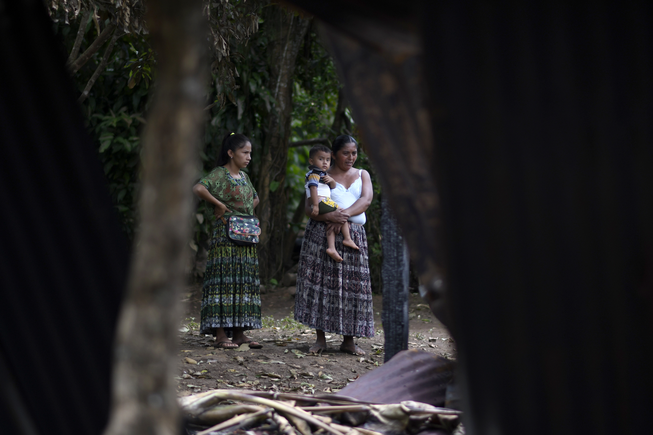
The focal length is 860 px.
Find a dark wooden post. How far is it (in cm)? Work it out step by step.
Position in the image: (394, 283)
Opposite edges: (384, 198), (396, 352)
Size in the image = sqrt((396 - 384)^2 + (352 - 198)^2) = 154 px
Real size: about 83.0 cm
Distance = focal length * real size / size in the image = 860 * 83.0 / 154 = 463.5 cm
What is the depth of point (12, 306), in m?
3.32
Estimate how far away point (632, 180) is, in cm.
309.5
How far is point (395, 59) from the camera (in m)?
3.23
